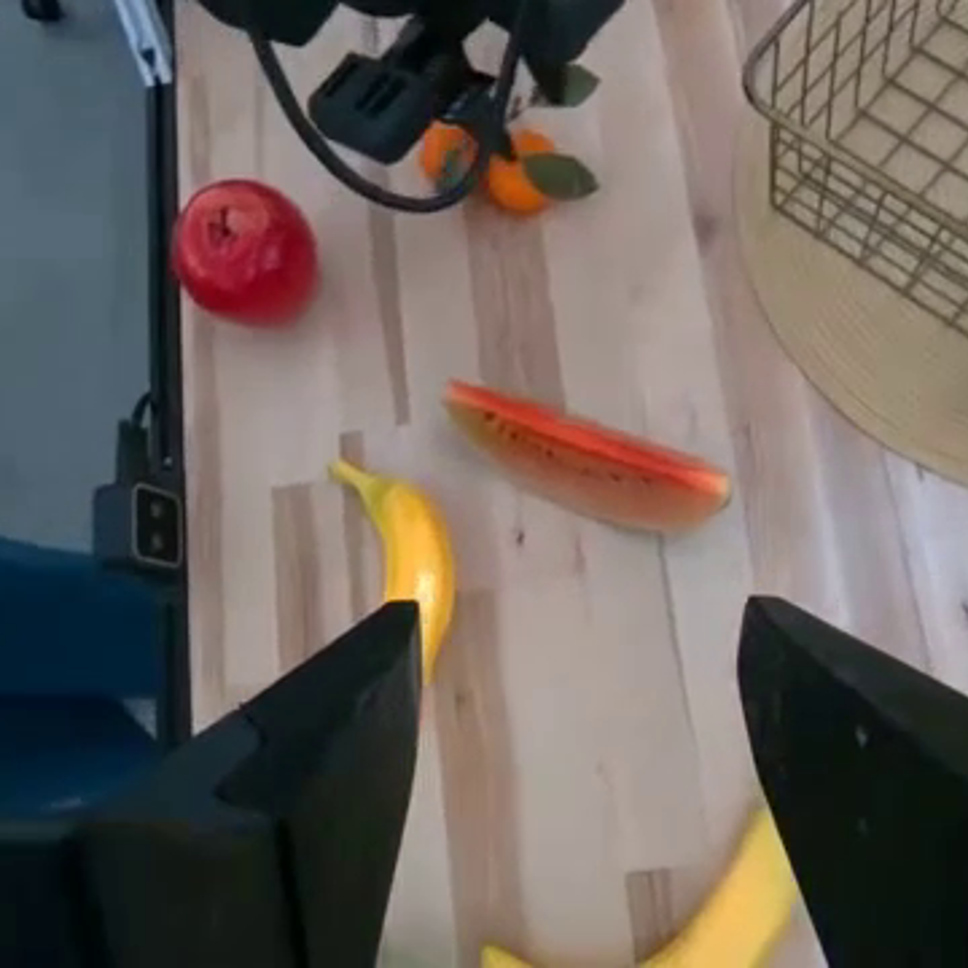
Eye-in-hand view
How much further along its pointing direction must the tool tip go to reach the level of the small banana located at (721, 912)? About 219 mm, forward only.
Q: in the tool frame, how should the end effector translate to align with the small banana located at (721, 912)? Approximately 96 mm to the right and 278 mm down.
